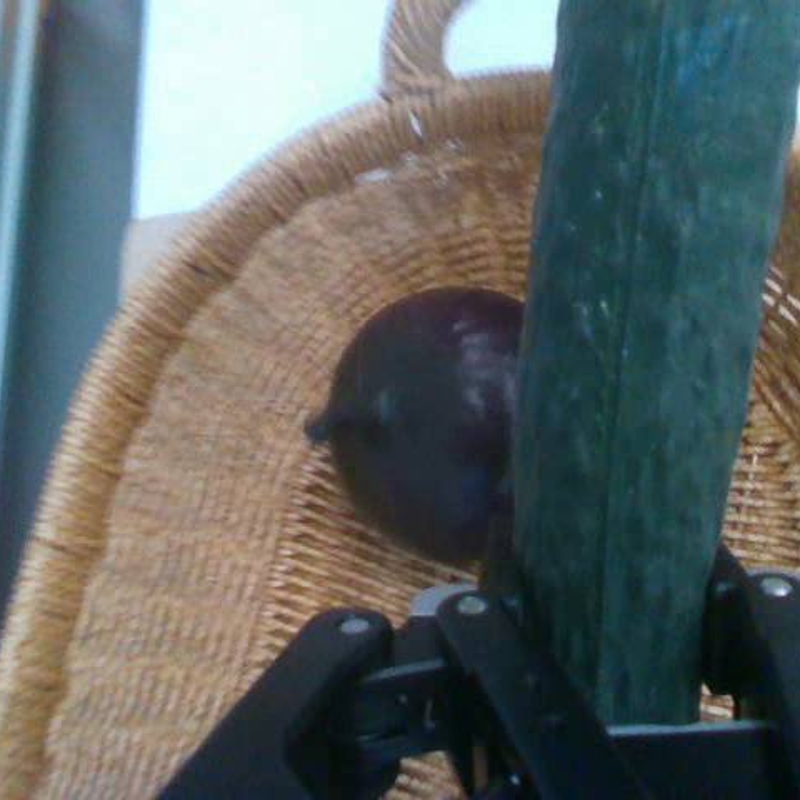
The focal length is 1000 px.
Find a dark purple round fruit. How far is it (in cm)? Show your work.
Position in the image: (414, 424)
Opposite edges: (402, 542), (420, 294)
Apparent size = sqrt((420 - 402)^2 + (542 - 294)^2) = 249 px
True size: about 6.8 cm
Distance = focal length * true size / apparent size = 1000 * 6.8 / 249 = 27.3 cm
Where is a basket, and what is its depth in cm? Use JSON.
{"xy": [199, 532], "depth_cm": 32.1}
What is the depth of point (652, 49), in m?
0.122
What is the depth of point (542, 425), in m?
0.139
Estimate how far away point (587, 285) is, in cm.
13.1
